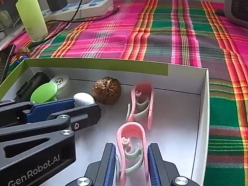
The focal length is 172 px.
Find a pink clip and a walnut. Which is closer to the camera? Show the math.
Pink clip: pixel (131, 153), depth ≈ 11.8 cm
Walnut: pixel (107, 90), depth ≈ 16.1 cm
Comparison: 11.8 < 16.1
Closer to the camera: pink clip
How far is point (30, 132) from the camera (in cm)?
8.8
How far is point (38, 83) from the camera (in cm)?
19.4
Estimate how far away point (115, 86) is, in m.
0.17
